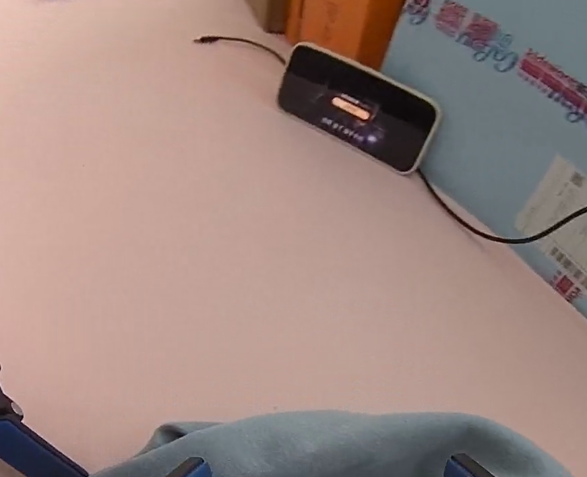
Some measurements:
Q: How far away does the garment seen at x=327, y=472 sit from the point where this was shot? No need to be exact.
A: 7 inches.
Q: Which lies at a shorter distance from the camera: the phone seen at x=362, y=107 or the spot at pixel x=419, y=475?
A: The spot at pixel x=419, y=475.
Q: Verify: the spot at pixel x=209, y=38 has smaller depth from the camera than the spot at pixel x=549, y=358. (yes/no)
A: No.
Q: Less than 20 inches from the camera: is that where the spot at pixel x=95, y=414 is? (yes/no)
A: Yes.
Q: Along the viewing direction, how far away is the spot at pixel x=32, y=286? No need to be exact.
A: 11 inches.
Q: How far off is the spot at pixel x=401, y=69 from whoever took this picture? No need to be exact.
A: 17 inches.
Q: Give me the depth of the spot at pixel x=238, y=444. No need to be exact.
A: 7 inches.
